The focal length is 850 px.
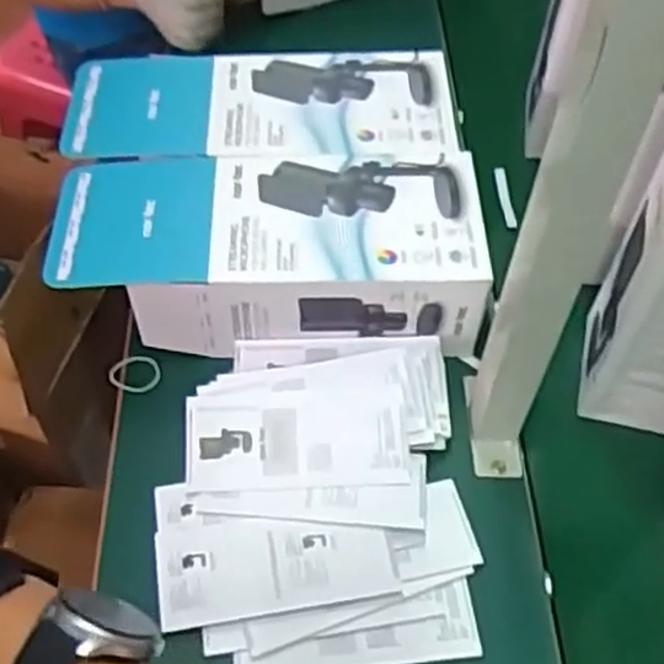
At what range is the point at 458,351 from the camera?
0.79 metres

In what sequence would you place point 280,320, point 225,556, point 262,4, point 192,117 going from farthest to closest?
point 262,4 → point 192,117 → point 280,320 → point 225,556

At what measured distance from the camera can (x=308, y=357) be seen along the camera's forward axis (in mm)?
748

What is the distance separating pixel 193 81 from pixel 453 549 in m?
0.51

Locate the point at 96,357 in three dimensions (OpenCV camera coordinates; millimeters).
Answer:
(-352, 38, 1267)

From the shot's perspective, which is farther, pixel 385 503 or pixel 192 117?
pixel 192 117

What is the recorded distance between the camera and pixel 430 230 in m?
0.73

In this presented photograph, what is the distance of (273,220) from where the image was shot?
2.391ft

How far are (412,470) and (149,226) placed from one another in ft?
1.00

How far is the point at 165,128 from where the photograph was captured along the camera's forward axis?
0.81 meters

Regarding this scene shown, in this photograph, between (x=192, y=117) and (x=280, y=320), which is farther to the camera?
(x=192, y=117)

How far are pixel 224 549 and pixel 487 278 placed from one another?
0.30m

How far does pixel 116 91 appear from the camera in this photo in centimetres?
85.1

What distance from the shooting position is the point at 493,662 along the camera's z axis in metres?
0.62

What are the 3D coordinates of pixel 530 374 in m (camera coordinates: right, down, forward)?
(0.169, 0.036, 0.727)

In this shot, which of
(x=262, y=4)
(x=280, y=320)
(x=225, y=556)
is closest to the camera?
(x=225, y=556)

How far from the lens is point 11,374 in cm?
109.7

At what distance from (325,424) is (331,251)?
0.15m

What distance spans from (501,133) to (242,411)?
21.16 inches

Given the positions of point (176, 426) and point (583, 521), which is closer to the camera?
point (176, 426)

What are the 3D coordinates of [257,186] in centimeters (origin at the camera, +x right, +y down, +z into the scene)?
(-6.6, -13.0, 75.7)

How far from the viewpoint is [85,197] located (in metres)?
0.76

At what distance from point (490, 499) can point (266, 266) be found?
0.882 ft
